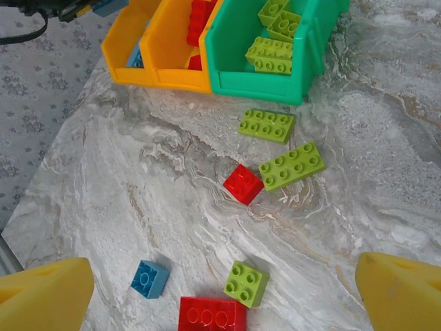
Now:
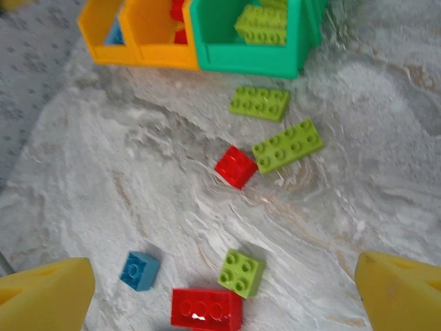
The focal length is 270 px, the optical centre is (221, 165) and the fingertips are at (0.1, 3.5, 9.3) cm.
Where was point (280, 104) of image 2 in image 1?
[286, 127]
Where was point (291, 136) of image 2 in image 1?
[295, 157]
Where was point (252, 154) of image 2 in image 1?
[259, 172]
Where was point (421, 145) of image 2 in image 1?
[414, 169]
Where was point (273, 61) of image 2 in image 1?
[279, 88]
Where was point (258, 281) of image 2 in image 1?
[261, 291]
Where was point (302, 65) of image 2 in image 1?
[306, 92]
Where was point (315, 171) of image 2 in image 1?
[317, 190]
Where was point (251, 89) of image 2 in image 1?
[259, 113]
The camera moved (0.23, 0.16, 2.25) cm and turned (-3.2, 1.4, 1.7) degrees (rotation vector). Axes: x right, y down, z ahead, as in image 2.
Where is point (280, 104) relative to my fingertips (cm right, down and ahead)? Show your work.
Match in image 1: (286, 127)
Lens distortion: small
With the camera's turn undone = (286, 127) rotated by (3.2, -1.4, -1.7) degrees = (278, 110)
Disparity in y = 110 − 104 = 6 px, too small to triangulate
Depth by eye ≈ 27.2 cm
Right of the camera = (x − centre x) × depth ÷ focal length = (280 − 221) × 27.2 ÷ 270 = 5.9 cm
Down from the camera = (y − centre y) × depth ÷ focal length = (104 − 165) × 27.2 ÷ 270 = -6.1 cm
Offset = (right, down, depth) − fingertips = (5.9, -6.1, 27.2) − (0.1, 3.5, 9.3) = (5.8, -9.6, 17.9) cm
Between the fingers? no
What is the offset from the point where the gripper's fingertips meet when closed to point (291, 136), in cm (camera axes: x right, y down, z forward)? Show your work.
Match in image 1: (295, 157)
Lens distortion: small
With the camera's turn undone = (295, 157) rotated by (3.2, -1.4, -1.7) degrees = (288, 140)
Disparity in y = 140 − 136 = 4 px, too small to triangulate
Depth by eye ≈ 25.2 cm
Right of the camera = (x − centre x) × depth ÷ focal length = (291 − 221) × 25.2 ÷ 270 = 6.5 cm
Down from the camera = (y − centre y) × depth ÷ focal length = (136 − 165) × 25.2 ÷ 270 = -2.7 cm
Offset = (right, down, depth) − fingertips = (6.5, -2.7, 25.2) − (0.1, 3.5, 9.3) = (6.4, -6.2, 15.9) cm
Between the fingers? no
